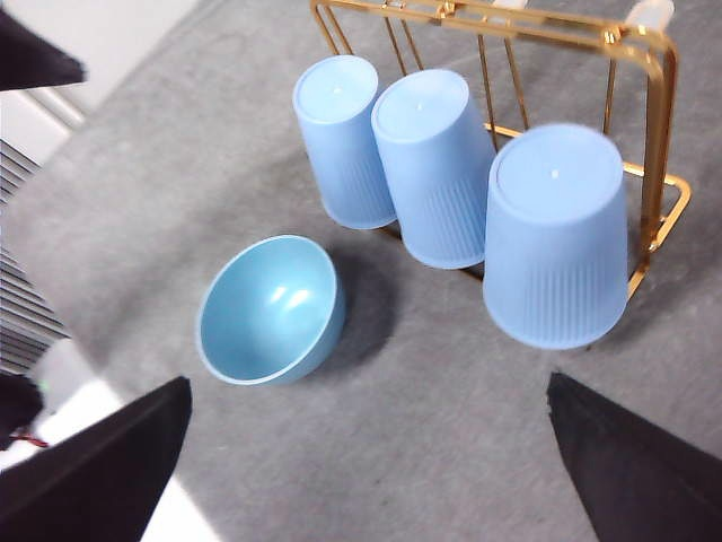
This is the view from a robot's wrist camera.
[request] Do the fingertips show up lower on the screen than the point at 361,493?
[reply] No.
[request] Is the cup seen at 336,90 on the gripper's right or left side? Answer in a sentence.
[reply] From the hand's current position, the cup seen at 336,90 is to the left.
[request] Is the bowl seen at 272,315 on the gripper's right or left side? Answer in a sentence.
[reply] From the hand's current position, the bowl seen at 272,315 is to the left.
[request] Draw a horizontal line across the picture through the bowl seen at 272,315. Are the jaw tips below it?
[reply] Yes.
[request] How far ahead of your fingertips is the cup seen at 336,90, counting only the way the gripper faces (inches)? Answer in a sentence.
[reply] Along the gripper's pointing direction, the cup seen at 336,90 lies ahead of the fingertips by 9.2in.
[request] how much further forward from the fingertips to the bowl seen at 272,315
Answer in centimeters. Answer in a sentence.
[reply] Looking down the gripper's axis, the fingertips are behind the bowl seen at 272,315 by 27.8cm.
